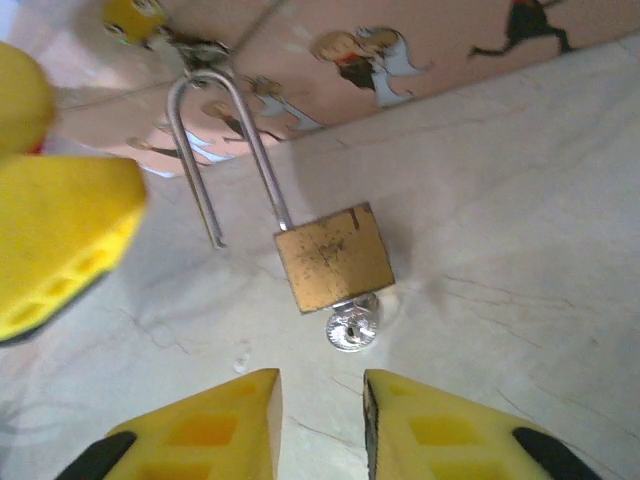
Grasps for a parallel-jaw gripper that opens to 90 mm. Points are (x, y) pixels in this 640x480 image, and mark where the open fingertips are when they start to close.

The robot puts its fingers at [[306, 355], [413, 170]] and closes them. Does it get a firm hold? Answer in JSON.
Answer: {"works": true}

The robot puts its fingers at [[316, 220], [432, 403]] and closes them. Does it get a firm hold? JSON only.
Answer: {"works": false, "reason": "blocked"}

